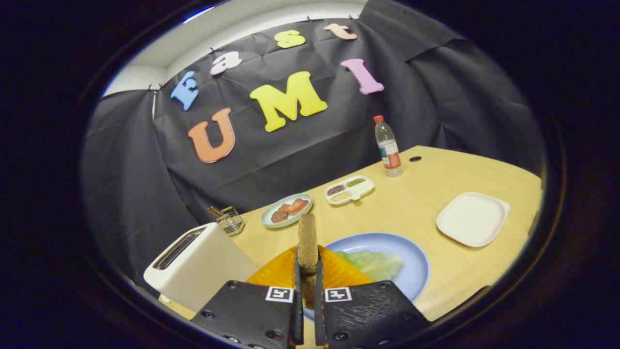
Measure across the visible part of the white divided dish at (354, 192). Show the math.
True size: about 17.1 cm
Edges: (326, 199), (372, 181)
Size in the image = sqrt((372 - 326)^2 + (199 - 181)^2) = 49 px
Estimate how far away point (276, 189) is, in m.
0.816
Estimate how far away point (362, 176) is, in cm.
59.1
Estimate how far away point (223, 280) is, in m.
0.149
